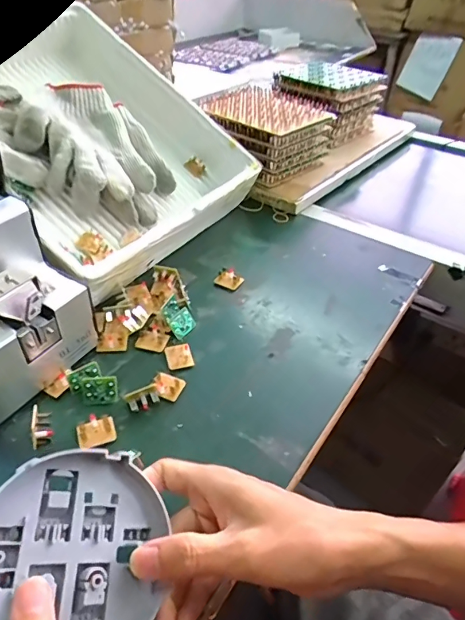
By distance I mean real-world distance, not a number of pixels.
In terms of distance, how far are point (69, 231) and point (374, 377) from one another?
66.4cm

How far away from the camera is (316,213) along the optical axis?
0.67 meters

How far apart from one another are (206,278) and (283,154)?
24.4 centimetres

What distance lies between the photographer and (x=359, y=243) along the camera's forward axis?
0.61 m

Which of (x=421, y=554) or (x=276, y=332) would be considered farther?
(x=276, y=332)

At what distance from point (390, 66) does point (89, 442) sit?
7.261 ft

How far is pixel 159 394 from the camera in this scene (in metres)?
0.41

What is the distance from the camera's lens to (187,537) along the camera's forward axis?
0.24 m

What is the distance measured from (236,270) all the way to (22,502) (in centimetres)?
36.9

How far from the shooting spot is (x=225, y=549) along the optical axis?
236 millimetres

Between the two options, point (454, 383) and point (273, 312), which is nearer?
point (273, 312)

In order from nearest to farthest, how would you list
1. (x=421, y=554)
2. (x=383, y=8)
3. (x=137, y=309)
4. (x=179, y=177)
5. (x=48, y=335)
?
(x=421, y=554), (x=48, y=335), (x=137, y=309), (x=179, y=177), (x=383, y=8)

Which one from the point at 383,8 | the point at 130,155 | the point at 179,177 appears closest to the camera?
the point at 130,155

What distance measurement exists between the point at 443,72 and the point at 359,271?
182.9 cm

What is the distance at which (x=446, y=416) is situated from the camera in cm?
82.5

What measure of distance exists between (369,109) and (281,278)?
0.49 metres

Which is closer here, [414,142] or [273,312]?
[273,312]

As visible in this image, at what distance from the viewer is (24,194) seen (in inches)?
20.52

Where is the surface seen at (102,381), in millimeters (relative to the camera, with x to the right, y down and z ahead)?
(-118, 65, 403)

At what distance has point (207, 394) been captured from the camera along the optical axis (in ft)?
1.38

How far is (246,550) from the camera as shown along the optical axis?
237 mm

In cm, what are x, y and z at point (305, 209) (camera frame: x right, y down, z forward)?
(11.0, -15.0, 66.8)

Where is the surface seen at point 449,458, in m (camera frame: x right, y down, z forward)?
(0.428, 0.293, 0.879)
